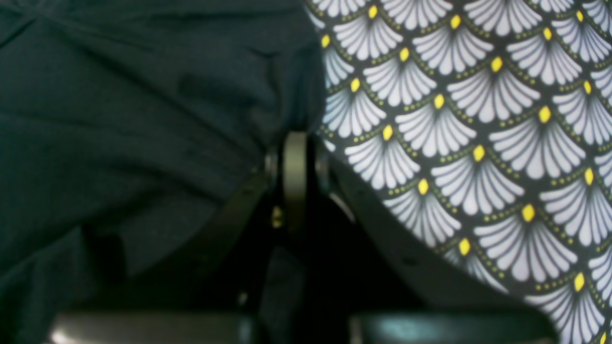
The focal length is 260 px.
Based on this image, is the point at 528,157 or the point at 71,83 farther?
the point at 71,83

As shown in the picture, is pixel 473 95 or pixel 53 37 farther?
pixel 53 37

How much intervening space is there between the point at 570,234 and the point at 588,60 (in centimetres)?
7.6

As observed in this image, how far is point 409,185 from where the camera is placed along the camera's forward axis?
0.116 meters

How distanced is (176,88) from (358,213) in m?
0.112

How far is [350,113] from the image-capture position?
12.5 cm

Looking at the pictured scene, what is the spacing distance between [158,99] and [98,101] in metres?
0.033

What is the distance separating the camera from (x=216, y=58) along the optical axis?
132mm

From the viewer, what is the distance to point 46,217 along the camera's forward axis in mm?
126

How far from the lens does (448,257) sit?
0.353 feet

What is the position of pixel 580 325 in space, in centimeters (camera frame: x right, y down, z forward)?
(10.3, 5.8, 9.6)

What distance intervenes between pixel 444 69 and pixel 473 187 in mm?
55

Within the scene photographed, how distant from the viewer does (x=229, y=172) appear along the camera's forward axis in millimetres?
122

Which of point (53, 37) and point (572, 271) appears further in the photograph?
point (53, 37)

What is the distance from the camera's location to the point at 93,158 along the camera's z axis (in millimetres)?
128

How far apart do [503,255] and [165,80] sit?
17.3 cm

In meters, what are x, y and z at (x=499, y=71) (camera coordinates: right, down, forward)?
(0.086, -0.045, 0.116)

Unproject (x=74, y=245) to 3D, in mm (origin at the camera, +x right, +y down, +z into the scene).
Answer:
(-107, 34, 119)

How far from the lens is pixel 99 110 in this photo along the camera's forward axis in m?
0.134

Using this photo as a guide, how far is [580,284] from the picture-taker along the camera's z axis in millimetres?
98

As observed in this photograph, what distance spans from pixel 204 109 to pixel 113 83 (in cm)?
5.4
